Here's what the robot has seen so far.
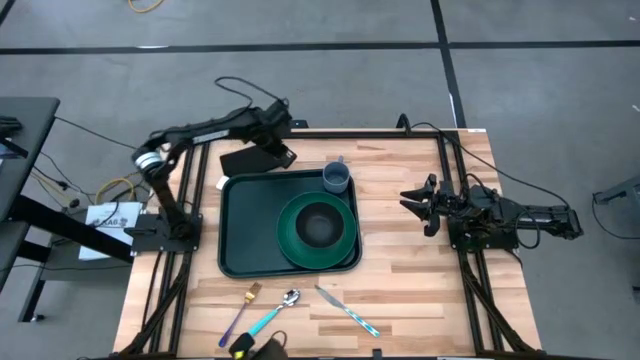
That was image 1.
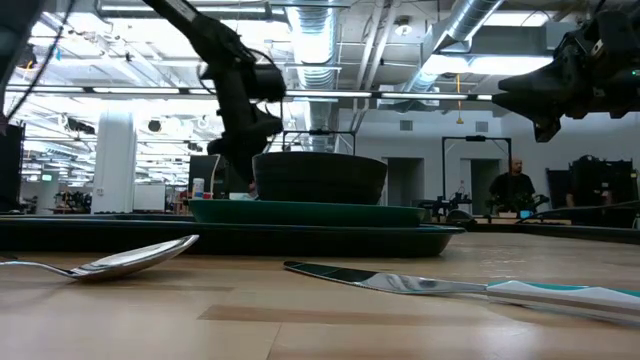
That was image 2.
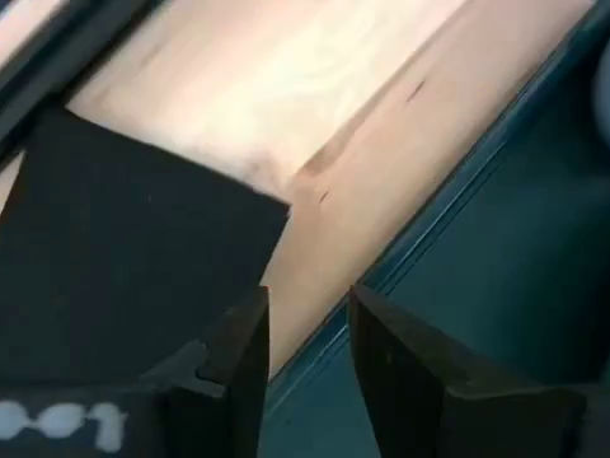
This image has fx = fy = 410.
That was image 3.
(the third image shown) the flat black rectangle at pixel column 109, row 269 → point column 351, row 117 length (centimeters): 13.4
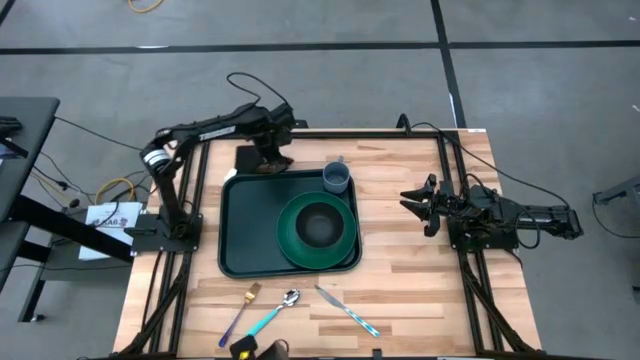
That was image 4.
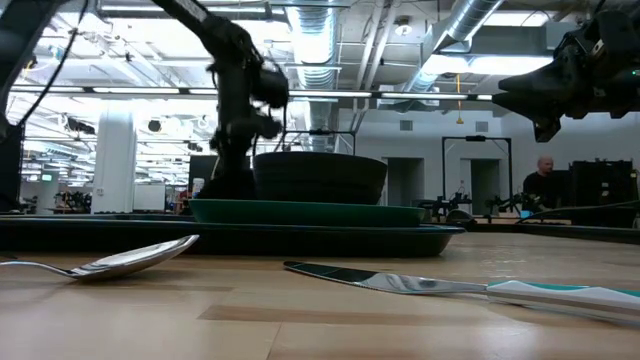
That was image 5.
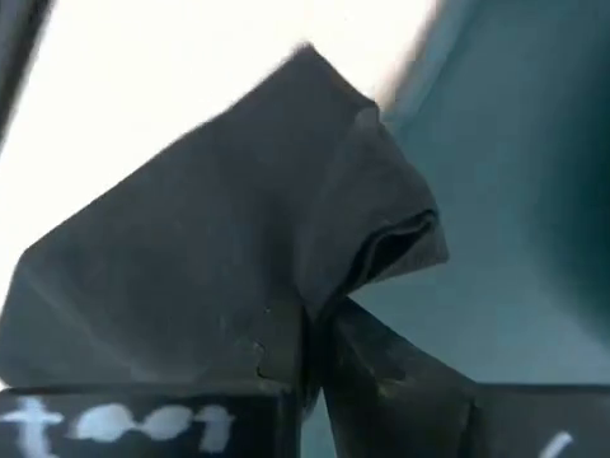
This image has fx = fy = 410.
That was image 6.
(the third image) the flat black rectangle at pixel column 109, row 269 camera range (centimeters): 18.6
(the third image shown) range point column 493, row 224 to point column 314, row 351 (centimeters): 10.6
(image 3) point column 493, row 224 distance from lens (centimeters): 20.5
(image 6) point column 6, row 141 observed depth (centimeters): 18.3
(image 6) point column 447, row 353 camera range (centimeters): 21.3
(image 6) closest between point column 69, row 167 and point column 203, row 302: point column 203, row 302
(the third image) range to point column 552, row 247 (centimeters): 20.9
